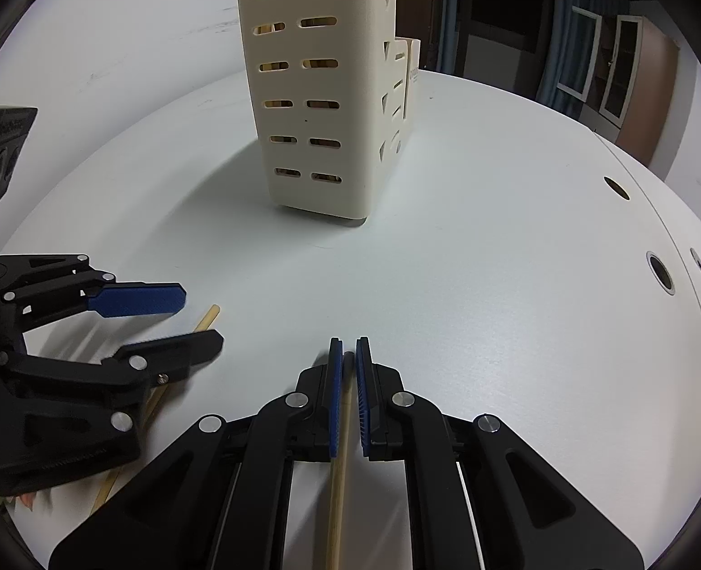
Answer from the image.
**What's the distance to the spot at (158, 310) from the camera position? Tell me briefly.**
From where the picture was taken, the spot at (158, 310) is about 121 mm away.

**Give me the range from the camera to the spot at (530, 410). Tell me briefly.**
The spot at (530, 410) has a depth from the camera of 107 mm.

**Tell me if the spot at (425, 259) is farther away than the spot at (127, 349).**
yep

